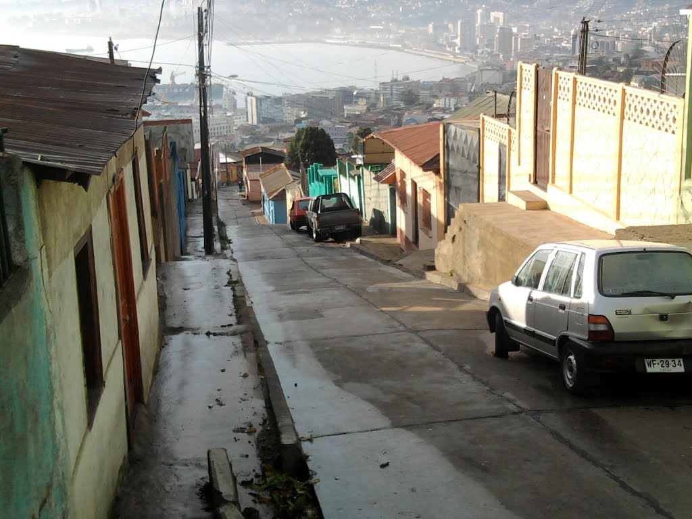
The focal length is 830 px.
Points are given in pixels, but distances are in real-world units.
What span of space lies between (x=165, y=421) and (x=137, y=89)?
139 inches

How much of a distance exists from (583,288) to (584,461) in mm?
2074

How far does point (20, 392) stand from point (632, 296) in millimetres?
6221

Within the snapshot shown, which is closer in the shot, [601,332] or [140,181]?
[601,332]

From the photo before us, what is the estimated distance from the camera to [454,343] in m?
11.7

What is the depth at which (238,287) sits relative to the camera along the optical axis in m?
15.5

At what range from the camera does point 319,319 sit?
14.2 metres

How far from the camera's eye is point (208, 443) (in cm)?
779

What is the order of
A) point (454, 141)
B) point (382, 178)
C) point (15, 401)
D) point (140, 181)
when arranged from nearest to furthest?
point (15, 401) → point (140, 181) → point (454, 141) → point (382, 178)

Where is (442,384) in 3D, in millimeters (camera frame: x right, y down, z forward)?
(1119, 1439, 9633)

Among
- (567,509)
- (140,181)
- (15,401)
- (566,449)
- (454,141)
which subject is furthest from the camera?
(454,141)

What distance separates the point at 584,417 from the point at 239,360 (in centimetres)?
445

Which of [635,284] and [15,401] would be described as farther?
[635,284]

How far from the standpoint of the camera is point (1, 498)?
3.20 meters

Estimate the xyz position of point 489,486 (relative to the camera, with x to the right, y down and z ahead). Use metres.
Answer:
(1.14, 1.80, 6.61)

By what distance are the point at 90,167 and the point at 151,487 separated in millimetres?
3372

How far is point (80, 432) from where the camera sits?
16.3 feet

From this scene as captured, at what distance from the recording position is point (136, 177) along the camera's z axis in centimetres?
1080

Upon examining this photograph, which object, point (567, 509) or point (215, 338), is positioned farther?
point (215, 338)

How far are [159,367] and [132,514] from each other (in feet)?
14.5

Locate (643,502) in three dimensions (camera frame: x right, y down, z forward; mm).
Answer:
(2181, 1784, 6129)

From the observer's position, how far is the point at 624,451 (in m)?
7.15

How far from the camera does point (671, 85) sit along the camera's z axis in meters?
13.2
